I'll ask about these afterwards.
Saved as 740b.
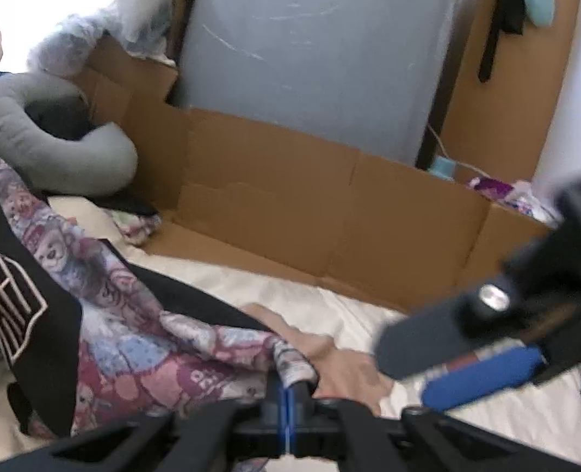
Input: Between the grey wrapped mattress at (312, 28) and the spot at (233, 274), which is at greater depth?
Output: the grey wrapped mattress at (312, 28)
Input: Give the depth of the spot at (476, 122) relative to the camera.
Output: 77.1 cm
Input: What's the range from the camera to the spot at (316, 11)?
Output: 56.1 cm
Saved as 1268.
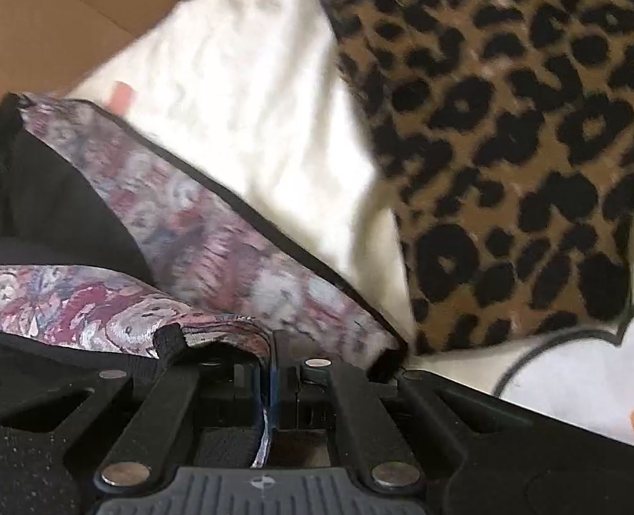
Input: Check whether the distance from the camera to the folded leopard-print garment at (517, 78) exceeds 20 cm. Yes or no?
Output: no
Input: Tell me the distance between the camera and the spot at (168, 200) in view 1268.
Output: 29.3 cm
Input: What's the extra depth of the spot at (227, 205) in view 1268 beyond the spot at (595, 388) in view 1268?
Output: 11.0 cm
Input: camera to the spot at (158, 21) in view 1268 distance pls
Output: 42.7 cm
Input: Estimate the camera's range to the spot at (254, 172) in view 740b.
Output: 62.9 cm
